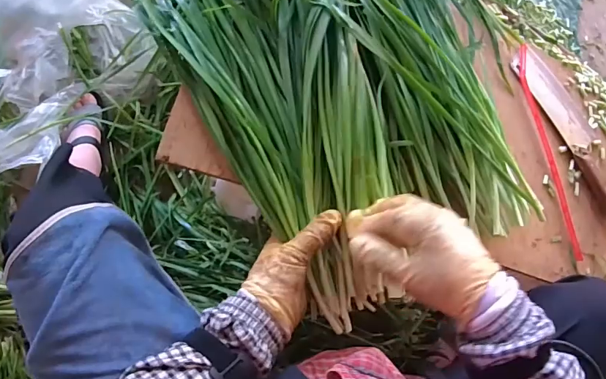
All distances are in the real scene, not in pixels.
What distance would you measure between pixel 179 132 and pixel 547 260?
47.7 cm

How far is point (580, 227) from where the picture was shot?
1.810 feet

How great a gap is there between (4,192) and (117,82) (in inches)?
12.09

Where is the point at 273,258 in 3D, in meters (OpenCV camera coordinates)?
(-0.026, 0.061, 0.399)

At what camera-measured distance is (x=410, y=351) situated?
71.7cm

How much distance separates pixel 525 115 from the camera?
56.1cm

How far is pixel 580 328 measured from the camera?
0.428m

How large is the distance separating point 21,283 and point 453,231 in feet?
1.183

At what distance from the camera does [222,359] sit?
343 millimetres

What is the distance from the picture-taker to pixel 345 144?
1.357 ft

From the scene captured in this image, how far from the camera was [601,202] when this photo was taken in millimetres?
560

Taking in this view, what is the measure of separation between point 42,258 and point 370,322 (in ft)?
1.692

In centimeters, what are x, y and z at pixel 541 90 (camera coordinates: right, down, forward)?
(33.9, -15.4, 57.4)

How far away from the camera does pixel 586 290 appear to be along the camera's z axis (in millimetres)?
462

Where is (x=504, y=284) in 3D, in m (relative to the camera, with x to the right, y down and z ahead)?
(0.156, 0.070, 0.317)

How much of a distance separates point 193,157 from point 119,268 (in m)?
0.137

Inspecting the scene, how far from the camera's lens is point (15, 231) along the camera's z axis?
13.29 inches
